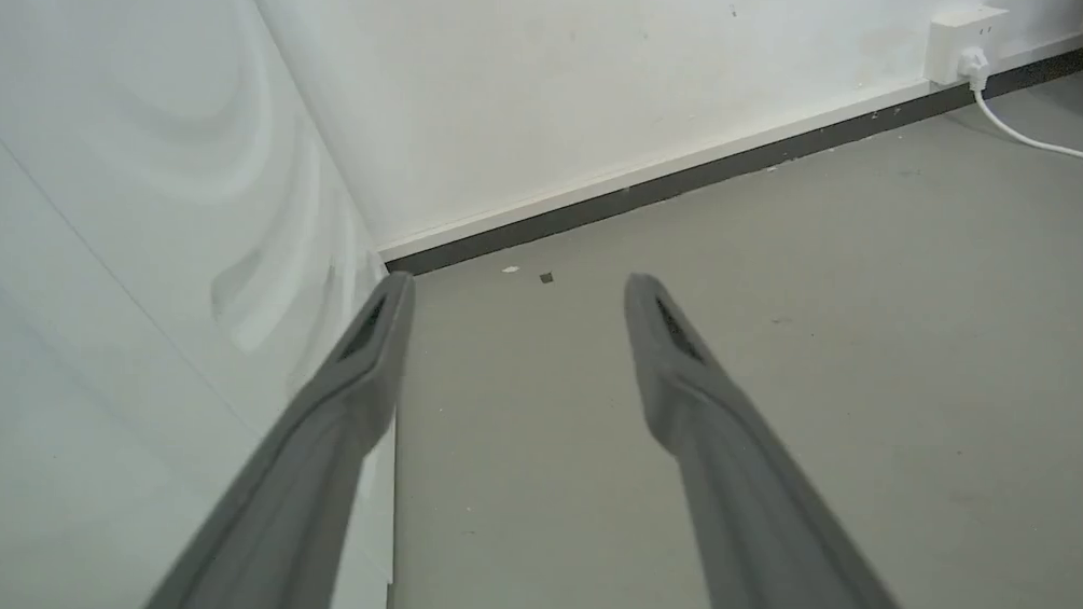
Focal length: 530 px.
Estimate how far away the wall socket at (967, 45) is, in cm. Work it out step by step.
Actual span ~ 9.6 cm
Endpoints: (929, 39), (997, 51)
Span in the image = sqrt((997 - 929)**2 + (51 - 39)**2) = 69 px
Distance = focal length * actual span / span in the image = 530 * 9.6 / 69 = 73.7 cm
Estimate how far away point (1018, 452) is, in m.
0.430
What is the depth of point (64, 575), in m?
0.302
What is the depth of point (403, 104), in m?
0.693
